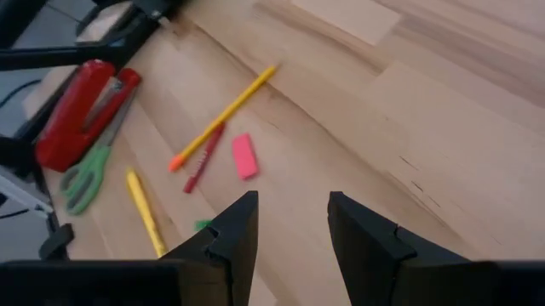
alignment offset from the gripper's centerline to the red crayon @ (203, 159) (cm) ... left: 8.6 and down: 5.7
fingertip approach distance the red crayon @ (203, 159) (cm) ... 19.2
